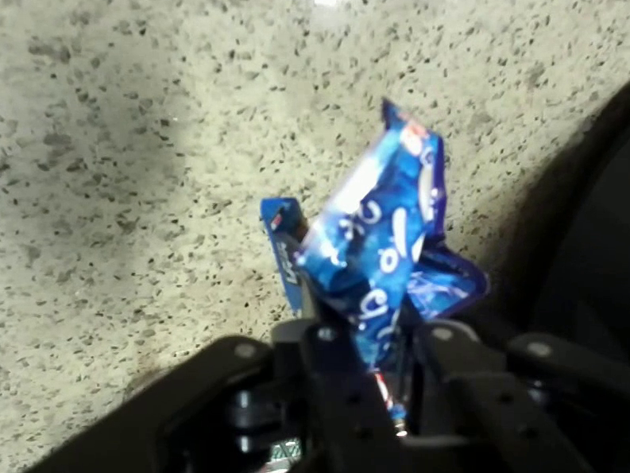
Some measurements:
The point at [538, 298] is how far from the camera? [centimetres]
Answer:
Estimated at 34.8 centimetres.
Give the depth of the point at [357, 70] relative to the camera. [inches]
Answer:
Looks like 9.4 inches.
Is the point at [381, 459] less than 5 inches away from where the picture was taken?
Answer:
yes
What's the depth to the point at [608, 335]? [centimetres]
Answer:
It's roughly 30.1 centimetres from the lens.
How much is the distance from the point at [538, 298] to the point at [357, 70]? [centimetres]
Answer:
I'd say 18.6 centimetres.
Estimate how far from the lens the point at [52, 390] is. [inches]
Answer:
10.2 inches.
